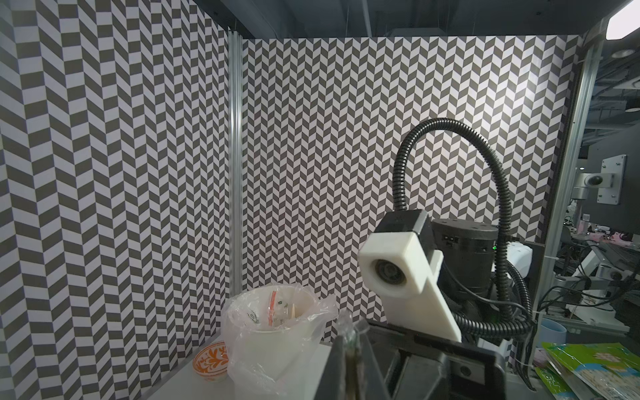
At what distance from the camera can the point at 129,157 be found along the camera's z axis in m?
0.465

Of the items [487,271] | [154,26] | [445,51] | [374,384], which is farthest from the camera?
[445,51]

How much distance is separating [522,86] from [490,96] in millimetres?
79

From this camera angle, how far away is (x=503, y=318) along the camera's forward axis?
204 mm

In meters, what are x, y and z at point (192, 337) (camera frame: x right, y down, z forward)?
(-0.438, 0.337, 0.662)

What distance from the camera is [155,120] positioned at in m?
0.507

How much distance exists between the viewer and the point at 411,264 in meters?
0.116

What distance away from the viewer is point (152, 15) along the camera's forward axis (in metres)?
0.484

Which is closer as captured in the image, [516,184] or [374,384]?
[374,384]

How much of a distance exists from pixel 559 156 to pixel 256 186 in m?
0.888

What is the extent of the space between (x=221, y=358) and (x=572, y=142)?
41.50 inches

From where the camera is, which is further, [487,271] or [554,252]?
[554,252]

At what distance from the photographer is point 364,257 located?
12.9cm

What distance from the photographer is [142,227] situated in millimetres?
501

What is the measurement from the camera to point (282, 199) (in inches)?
29.75

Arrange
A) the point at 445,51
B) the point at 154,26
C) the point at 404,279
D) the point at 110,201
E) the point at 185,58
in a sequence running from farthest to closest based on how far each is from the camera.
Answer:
the point at 445,51 → the point at 185,58 → the point at 154,26 → the point at 110,201 → the point at 404,279

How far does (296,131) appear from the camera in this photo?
717mm

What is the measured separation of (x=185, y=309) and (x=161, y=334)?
75mm

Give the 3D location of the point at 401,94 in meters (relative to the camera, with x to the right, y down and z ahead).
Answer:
(0.181, -0.330, 0.649)

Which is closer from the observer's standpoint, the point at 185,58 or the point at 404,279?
the point at 404,279

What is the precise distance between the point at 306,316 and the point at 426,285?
37.7 cm

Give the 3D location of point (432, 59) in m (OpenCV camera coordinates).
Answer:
(0.258, -0.411, 0.625)

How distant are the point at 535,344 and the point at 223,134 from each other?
1087mm
